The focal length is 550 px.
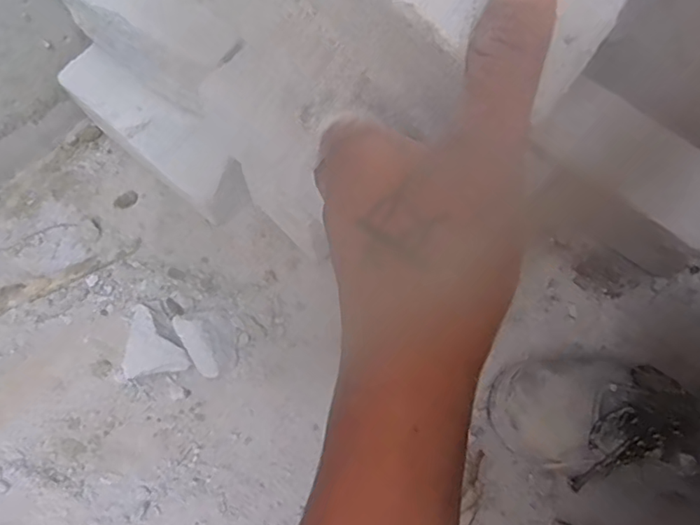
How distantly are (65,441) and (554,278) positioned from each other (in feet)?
1.696

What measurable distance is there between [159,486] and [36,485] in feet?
0.365

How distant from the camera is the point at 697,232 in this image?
49.6 cm

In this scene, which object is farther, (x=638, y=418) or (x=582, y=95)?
(x=582, y=95)

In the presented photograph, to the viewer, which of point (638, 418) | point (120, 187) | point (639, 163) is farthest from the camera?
point (120, 187)

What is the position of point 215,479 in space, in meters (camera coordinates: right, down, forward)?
(-0.125, 0.203, 0.516)

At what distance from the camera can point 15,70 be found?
54.3cm

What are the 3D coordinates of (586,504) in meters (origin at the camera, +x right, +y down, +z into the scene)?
(0.217, 0.222, 0.493)

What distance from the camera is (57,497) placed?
0.511 meters

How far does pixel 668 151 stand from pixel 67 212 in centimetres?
62.8

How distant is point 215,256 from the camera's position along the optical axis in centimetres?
60.0

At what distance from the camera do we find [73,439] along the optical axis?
0.531m

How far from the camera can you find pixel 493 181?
0.477ft

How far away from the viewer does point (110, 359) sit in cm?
56.0

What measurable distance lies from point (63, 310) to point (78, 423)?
0.118m

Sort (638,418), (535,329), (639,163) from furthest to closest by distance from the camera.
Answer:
(535,329), (639,163), (638,418)

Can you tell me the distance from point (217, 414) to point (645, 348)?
17.48 inches

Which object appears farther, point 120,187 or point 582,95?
point 120,187

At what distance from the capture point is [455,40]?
16.2 centimetres

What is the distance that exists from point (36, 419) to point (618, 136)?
2.027 ft

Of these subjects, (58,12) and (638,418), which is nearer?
(638,418)

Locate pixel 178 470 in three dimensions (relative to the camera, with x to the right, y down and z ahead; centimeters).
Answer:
(-16.0, 19.6, 52.0)

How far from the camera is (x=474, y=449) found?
1.700 feet
